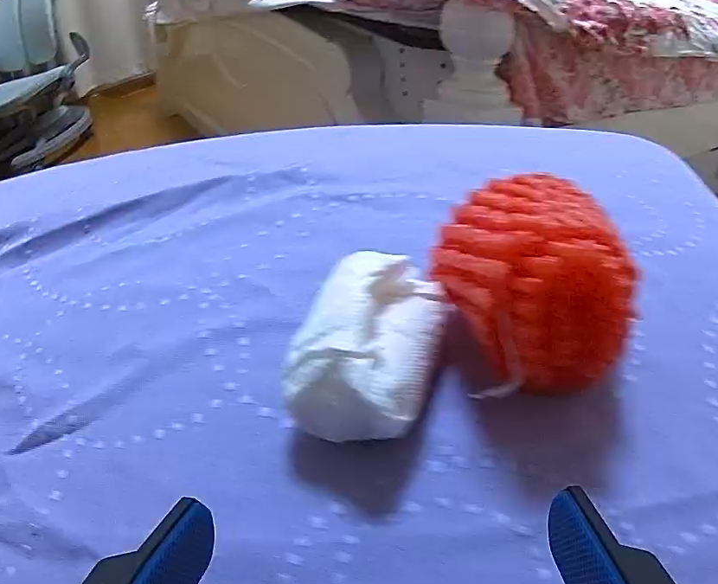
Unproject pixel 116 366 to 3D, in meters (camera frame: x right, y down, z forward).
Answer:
(-0.091, 0.026, 0.184)

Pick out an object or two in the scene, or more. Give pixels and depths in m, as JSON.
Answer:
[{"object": "white tissue wad", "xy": [362, 346], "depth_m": 0.137}]

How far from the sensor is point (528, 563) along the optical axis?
0.391ft

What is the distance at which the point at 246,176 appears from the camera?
284 millimetres

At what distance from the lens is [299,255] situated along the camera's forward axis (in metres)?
0.229

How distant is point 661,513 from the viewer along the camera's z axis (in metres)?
0.124

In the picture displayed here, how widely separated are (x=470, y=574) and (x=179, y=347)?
0.129 m

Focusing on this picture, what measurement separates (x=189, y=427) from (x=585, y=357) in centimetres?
12.2

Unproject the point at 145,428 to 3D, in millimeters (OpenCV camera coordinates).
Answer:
(-71, 43, 161)

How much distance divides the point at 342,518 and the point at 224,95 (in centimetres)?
157.9

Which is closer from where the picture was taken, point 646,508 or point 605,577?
point 605,577

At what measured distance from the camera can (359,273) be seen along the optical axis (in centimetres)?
15.9

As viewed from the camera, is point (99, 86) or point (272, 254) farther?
point (99, 86)

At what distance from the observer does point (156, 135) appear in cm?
200.5

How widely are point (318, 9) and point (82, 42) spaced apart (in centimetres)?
165.8

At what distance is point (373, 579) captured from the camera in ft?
0.393

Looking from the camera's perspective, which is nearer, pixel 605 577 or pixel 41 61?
pixel 605 577

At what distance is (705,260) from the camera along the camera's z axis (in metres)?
0.212
